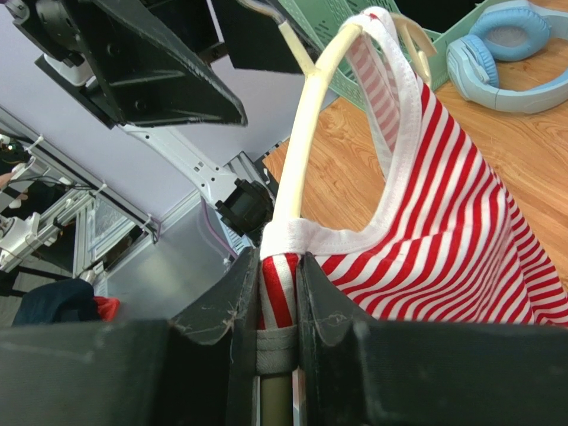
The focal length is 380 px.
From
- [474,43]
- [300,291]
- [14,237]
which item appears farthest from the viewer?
[14,237]

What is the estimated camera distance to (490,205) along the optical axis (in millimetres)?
196

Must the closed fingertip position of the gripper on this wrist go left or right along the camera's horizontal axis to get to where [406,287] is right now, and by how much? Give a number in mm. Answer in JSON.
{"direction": "right", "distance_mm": 58}

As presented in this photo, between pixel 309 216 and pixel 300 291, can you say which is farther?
pixel 309 216

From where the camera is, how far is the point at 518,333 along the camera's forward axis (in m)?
0.034

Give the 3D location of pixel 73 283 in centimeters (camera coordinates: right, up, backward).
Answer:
(-45.0, -14.9, -80.6)

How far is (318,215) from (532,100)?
378 millimetres

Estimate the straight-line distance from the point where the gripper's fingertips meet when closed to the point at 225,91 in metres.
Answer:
0.076

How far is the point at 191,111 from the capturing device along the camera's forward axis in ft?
0.618

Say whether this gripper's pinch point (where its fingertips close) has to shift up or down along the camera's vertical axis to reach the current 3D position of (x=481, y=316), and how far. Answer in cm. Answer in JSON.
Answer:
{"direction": "down", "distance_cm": 4.3}

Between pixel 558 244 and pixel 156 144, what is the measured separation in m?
0.558

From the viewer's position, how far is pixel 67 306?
75.5 centimetres

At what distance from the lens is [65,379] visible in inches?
1.25

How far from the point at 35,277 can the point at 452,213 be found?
2062mm

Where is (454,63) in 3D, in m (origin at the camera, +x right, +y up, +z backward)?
(0.284, 0.250, -0.633)

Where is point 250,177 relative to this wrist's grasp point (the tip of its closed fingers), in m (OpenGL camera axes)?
(-0.076, 0.100, -0.738)

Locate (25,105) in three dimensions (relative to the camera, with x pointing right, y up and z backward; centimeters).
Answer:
(-49.6, 20.7, -71.9)

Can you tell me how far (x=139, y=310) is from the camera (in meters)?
0.822

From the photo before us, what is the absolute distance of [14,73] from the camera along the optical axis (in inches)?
26.92

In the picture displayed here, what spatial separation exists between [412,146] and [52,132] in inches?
31.49

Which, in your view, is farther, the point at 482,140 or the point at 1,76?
the point at 1,76

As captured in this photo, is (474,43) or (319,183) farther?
(319,183)

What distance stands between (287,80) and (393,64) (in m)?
0.763

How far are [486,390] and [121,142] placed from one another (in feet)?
2.941

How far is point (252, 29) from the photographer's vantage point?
220 millimetres

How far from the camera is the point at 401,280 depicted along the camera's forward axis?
0.173 metres

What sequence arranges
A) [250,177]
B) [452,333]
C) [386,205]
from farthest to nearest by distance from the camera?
[250,177] > [386,205] > [452,333]
